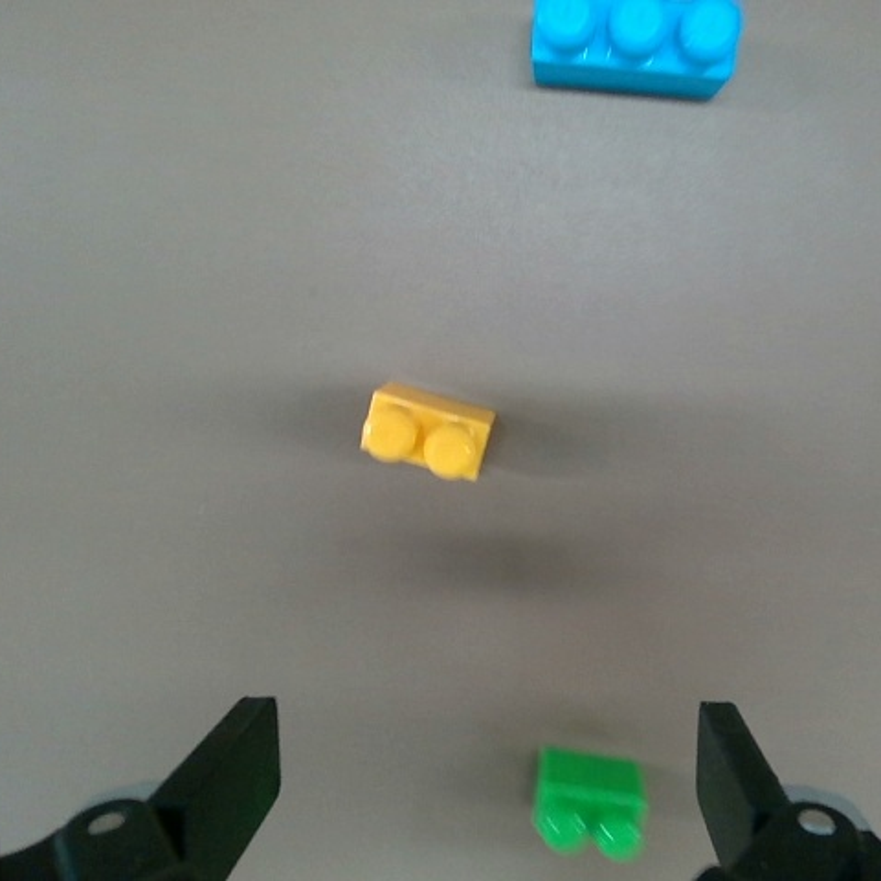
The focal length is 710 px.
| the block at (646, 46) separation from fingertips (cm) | 29.2 |
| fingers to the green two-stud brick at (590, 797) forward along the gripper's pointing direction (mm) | 238 |
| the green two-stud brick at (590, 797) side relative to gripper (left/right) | right |
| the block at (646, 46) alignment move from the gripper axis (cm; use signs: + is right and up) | [6.0, 22.8] |
